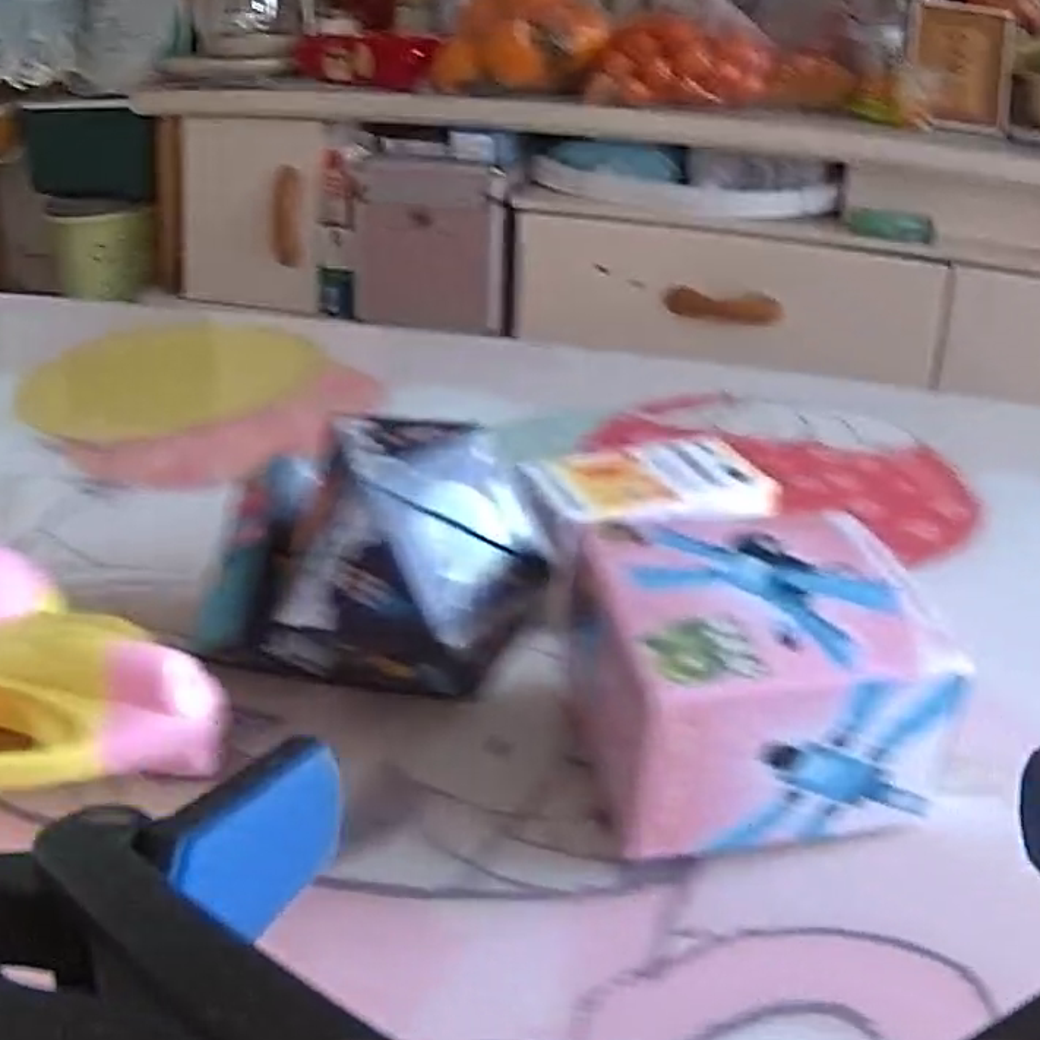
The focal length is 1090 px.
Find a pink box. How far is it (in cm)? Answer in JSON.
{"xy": [765, 685], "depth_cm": 19.6}
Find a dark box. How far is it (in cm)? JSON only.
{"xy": [385, 569], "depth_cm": 22.0}
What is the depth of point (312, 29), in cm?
135.7
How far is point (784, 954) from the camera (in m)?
0.20
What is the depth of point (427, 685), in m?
0.25
